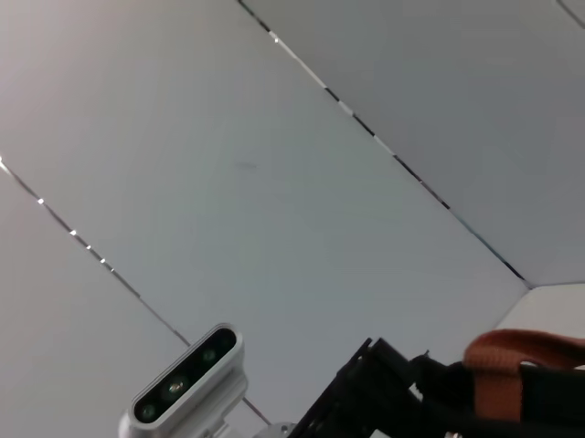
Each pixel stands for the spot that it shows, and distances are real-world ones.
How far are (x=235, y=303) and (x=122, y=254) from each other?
0.180 m

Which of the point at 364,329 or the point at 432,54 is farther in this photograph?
the point at 364,329

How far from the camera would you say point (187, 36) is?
86.8 cm

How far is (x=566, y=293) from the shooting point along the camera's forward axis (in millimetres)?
772

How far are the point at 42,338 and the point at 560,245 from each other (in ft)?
2.347

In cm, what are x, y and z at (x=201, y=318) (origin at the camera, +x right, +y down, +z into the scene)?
(-14.2, 14.5, 81.2)

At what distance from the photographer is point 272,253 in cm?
83.8

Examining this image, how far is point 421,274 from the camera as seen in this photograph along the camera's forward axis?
2.837 ft

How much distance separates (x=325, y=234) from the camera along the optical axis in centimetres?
85.2

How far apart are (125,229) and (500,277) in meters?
0.580

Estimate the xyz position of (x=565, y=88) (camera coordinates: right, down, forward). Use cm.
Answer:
(26.5, -13.2, 55.6)

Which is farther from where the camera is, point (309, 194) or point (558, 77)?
point (309, 194)

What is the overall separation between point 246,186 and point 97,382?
351 mm

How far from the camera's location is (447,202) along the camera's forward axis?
863mm

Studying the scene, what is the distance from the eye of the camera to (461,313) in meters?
0.866

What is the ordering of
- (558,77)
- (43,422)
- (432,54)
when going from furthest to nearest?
(43,422) → (432,54) → (558,77)

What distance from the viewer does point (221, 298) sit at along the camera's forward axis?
32.26 inches
